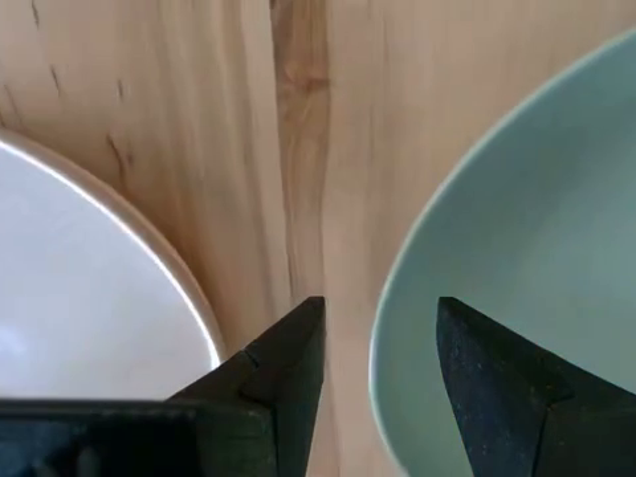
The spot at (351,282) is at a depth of 5.9 in.
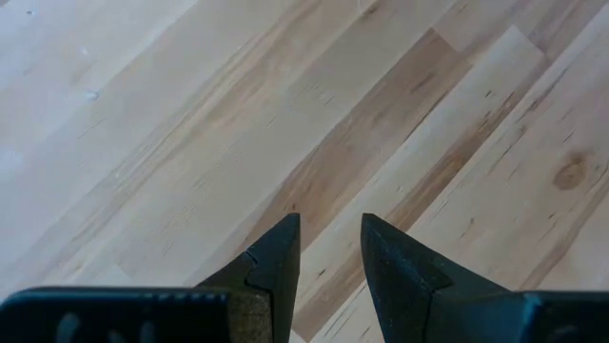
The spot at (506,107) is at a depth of 9.2 in.
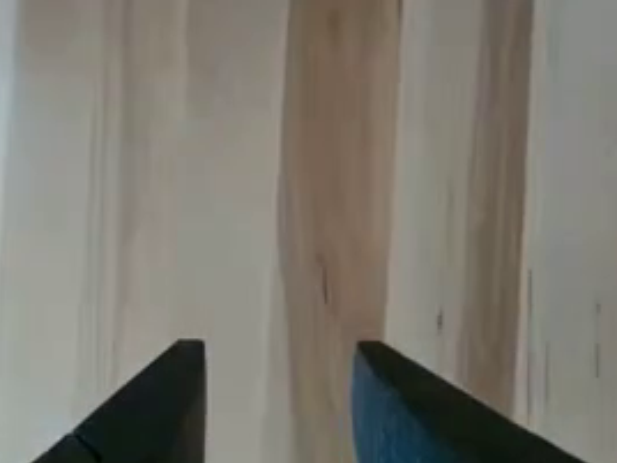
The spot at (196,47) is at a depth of 11.9 in.
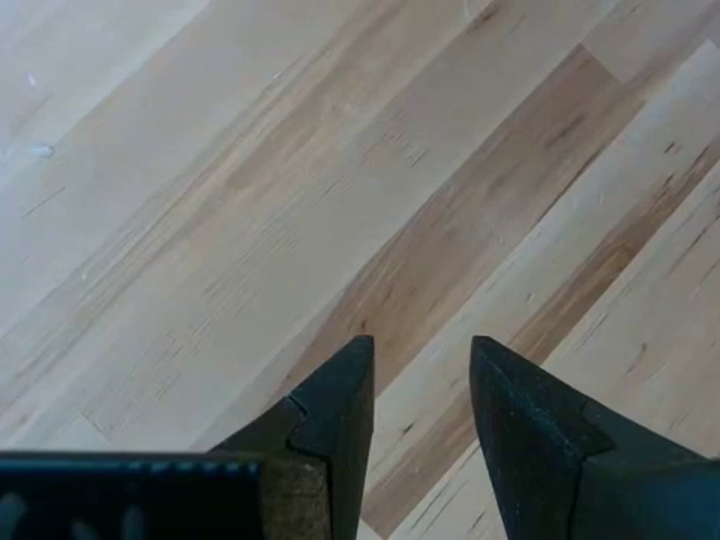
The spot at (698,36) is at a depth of 9.1 in.
